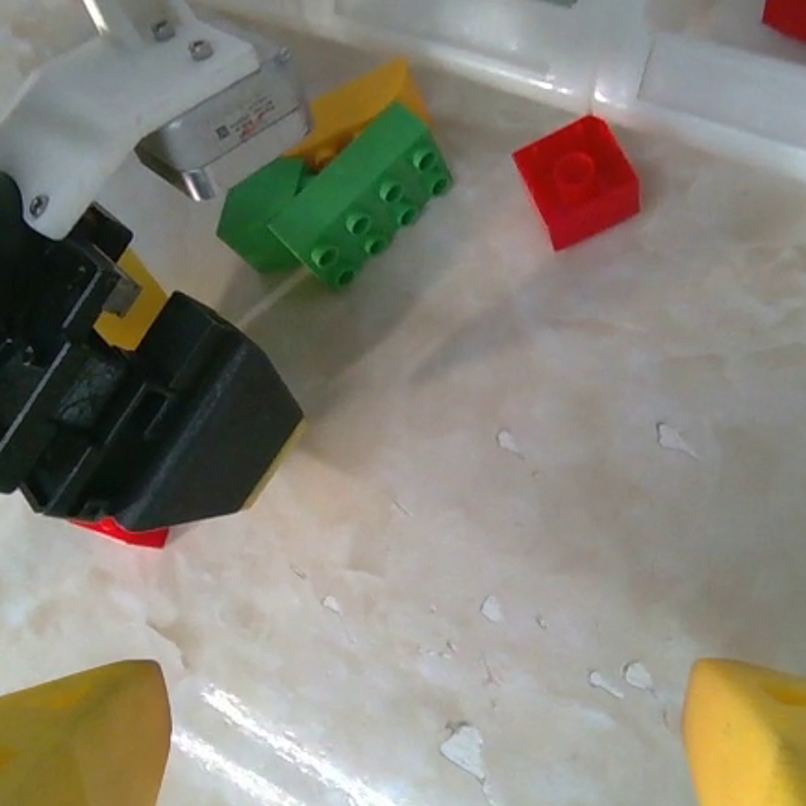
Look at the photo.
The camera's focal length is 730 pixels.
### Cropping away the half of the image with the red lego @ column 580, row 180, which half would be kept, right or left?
left

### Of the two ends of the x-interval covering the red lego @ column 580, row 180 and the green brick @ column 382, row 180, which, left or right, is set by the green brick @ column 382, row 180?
left

